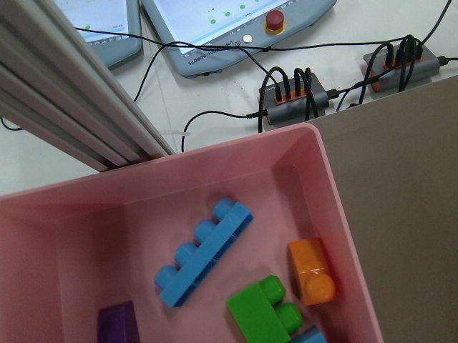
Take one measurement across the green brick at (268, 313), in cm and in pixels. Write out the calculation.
Actual span ≈ 5.4 cm
Edge pixels: (241, 329), (287, 303)
Span in pixels = √((287 - 241)² + (329 - 303)²) = 53 px
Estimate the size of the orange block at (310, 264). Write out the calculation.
Actual span ≈ 6.6 cm
Edge pixels: (305, 240), (320, 303)
Span in pixels = √((320 - 305)² + (303 - 240)²) = 65 px
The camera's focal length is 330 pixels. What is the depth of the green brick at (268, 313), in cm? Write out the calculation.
Distance = focal length · actual span / span in pixels = 330 · 5.4 / 53 = 33.6 cm
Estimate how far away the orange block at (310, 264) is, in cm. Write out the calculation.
Distance = focal length · actual span / span in pixels = 330 · 6.6 / 65 = 33.5 cm
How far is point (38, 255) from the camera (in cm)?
36.5
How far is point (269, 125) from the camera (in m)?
0.525
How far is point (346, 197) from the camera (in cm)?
38.3
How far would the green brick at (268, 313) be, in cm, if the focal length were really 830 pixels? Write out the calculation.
Distance = focal length · actual span / span in pixels = 830 · 5.4 / 53 = 84.6 cm
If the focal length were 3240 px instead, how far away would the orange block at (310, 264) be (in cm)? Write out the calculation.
Distance = focal length · actual span / span in pixels = 3240 · 6.6 / 65 = 329.0 cm
